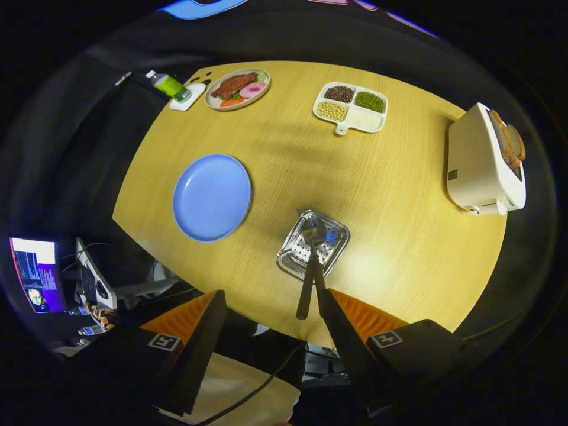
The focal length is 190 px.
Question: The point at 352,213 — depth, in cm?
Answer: 33.4 cm

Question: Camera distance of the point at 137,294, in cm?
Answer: 102.2 cm

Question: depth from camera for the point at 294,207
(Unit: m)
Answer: 0.364 m

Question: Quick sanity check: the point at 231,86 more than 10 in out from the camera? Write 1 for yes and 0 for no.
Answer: 1

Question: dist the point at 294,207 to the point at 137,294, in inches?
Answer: 58.3 in

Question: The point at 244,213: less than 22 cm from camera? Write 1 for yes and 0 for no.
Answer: 0

